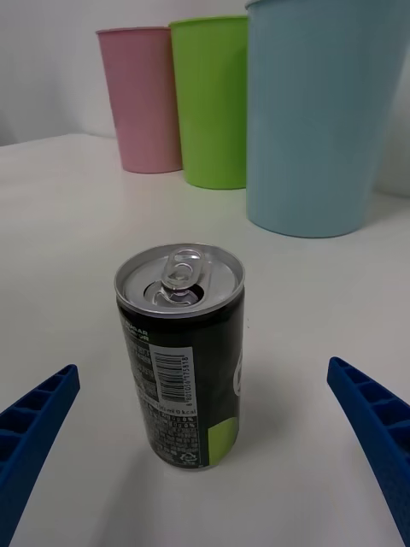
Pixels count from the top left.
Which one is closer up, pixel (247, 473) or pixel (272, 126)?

pixel (247, 473)

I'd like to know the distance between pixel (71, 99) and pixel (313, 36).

88.7 cm

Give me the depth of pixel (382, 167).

49.1 cm

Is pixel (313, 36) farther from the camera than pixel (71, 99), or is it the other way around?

pixel (71, 99)

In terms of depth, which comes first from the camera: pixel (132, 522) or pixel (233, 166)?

pixel (132, 522)

